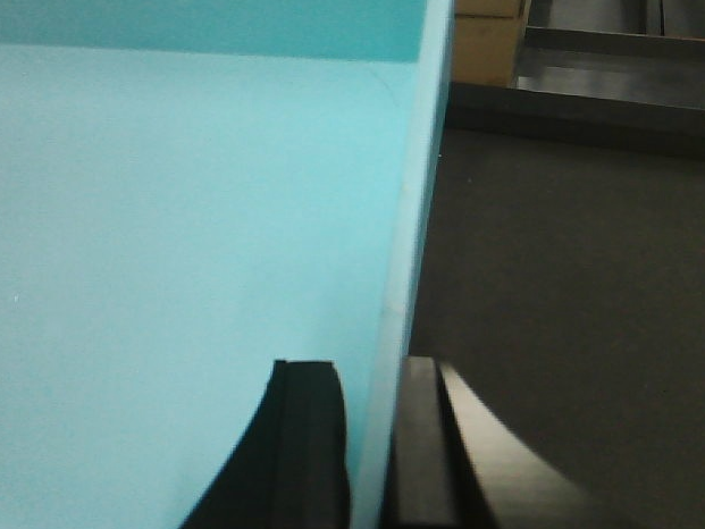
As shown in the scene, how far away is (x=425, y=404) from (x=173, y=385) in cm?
12.5

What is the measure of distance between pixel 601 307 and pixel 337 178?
21.59 inches

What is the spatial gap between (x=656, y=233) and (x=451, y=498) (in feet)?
2.493

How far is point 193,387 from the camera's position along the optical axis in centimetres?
20.1

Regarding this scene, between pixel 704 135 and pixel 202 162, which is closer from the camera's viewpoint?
pixel 202 162

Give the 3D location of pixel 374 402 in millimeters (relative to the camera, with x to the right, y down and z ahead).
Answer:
(4, 26, 105)

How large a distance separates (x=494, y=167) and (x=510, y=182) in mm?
35

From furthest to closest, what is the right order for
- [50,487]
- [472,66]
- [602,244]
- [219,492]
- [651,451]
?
[472,66] → [602,244] → [651,451] → [50,487] → [219,492]

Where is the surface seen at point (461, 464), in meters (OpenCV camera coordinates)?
(0.017, 0.031, 0.088)

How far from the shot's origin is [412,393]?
0.107 metres

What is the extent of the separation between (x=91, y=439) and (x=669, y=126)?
83.8cm

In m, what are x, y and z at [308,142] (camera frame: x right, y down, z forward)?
(-0.017, -0.048, 0.219)

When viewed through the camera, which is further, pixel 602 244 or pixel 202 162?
pixel 602 244

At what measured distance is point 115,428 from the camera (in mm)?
198

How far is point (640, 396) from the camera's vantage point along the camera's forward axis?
587 mm

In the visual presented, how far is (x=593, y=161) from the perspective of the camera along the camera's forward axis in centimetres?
82.2

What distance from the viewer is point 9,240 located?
226 millimetres

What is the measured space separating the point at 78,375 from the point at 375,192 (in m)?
0.129

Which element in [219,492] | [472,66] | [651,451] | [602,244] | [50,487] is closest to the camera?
[219,492]

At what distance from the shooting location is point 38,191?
0.225m

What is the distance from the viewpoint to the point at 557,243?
740 millimetres

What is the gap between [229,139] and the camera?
0.714 ft
